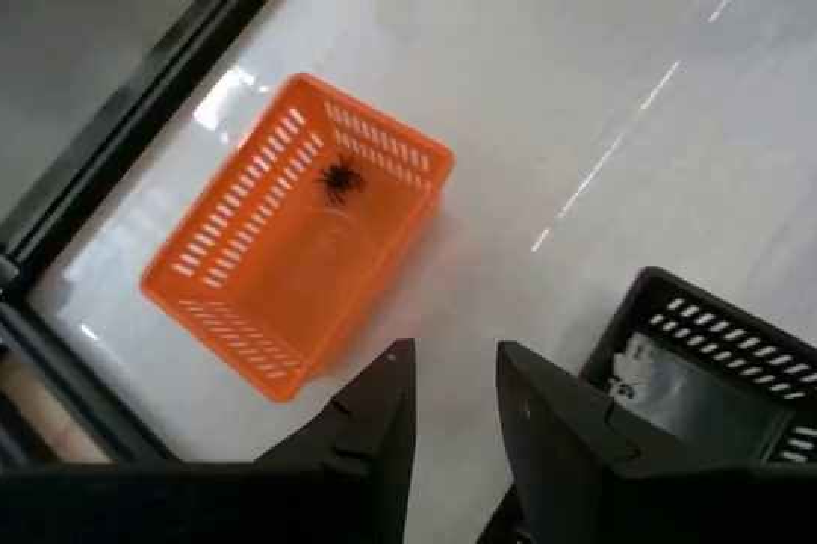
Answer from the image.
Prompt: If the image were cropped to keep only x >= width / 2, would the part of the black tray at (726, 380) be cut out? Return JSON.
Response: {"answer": "no"}

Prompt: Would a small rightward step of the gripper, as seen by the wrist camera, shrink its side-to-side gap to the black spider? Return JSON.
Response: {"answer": "no"}

